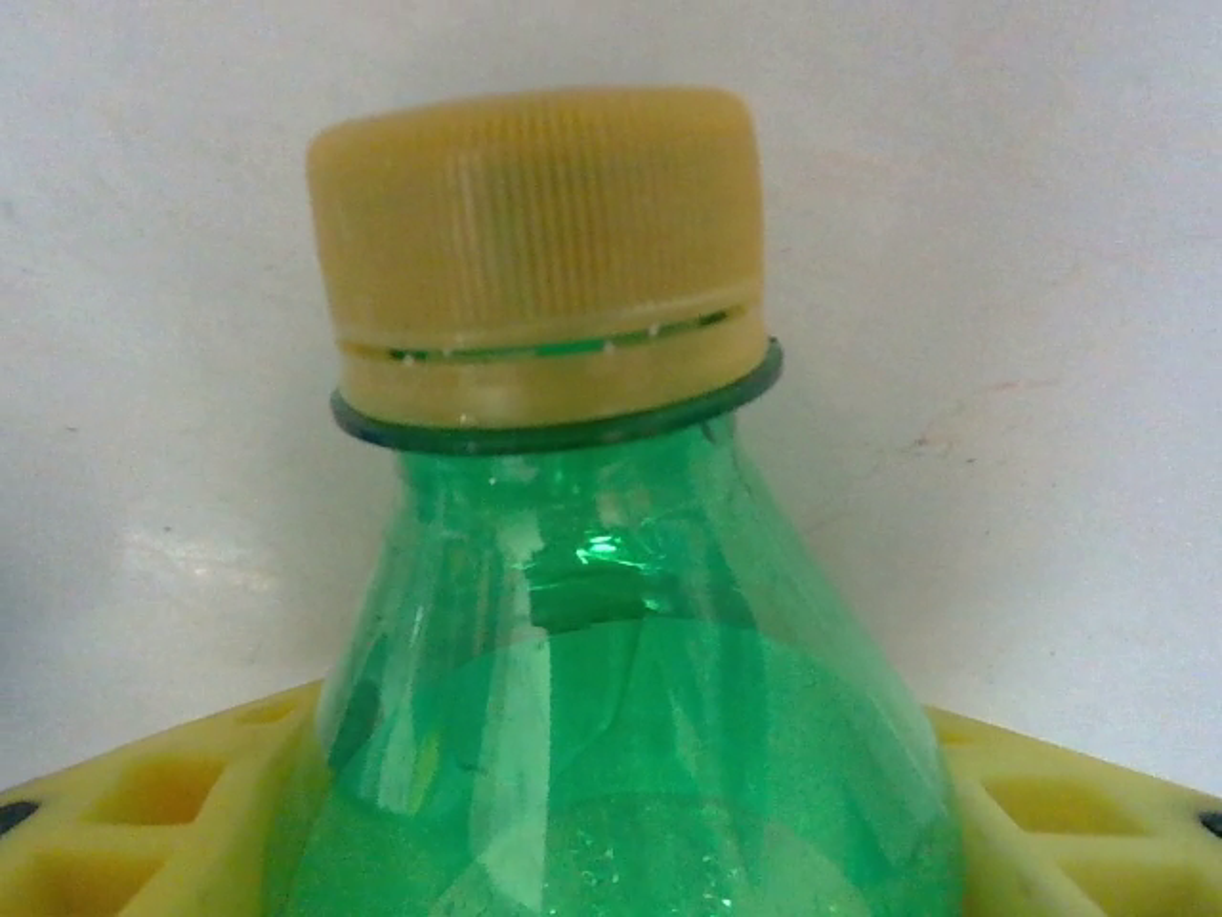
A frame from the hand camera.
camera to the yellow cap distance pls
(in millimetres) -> 72 mm
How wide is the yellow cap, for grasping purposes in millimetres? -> 33 mm
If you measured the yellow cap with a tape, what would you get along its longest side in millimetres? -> 48 mm
